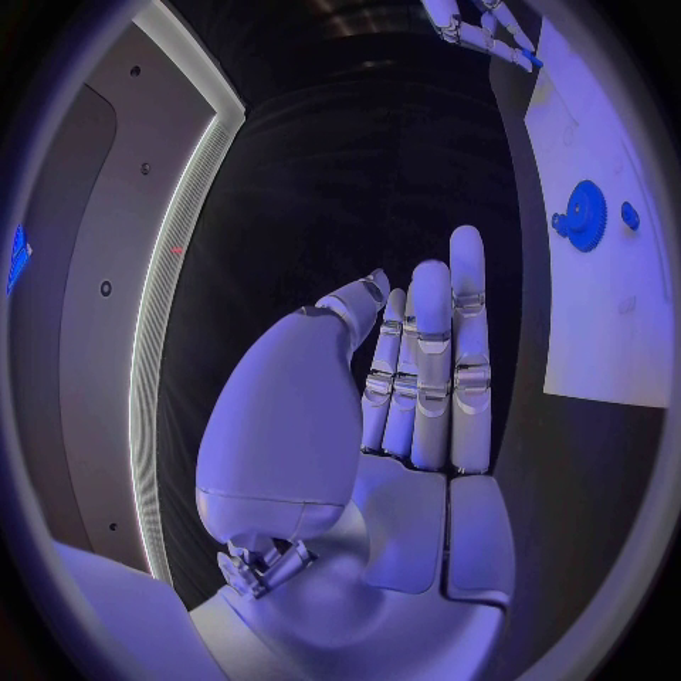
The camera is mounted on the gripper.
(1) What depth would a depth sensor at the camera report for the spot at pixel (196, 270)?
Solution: 1.011 meters
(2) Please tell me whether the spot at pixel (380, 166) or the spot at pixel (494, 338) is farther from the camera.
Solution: the spot at pixel (380, 166)
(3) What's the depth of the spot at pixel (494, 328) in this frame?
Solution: 0.483 meters
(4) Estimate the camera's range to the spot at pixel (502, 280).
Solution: 0.481 meters
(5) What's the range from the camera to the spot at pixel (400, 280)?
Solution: 0.599 meters
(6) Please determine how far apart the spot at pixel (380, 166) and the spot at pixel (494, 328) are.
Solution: 0.641 meters
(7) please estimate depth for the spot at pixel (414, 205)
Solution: 0.597 meters
